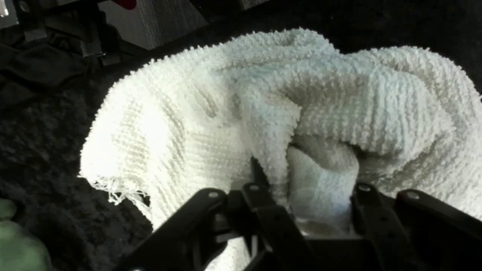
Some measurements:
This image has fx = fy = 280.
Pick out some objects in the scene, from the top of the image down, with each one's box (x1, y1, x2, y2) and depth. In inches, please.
1. black fabric: [0, 0, 482, 271], 8.6 in
2. black fabric: [0, 27, 99, 109], 43.6 in
3. green plush object: [0, 199, 52, 271], 7.5 in

